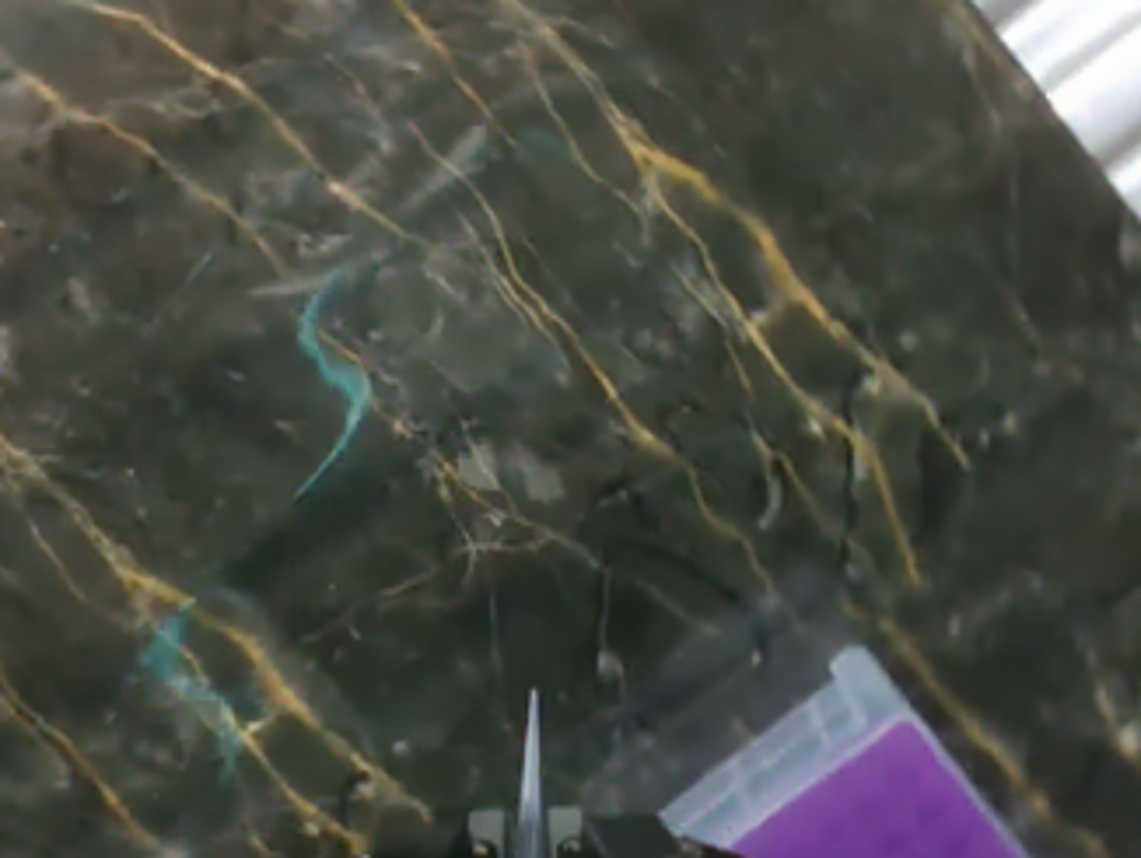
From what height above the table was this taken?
34.4 centimetres
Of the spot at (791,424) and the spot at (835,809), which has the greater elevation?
the spot at (835,809)
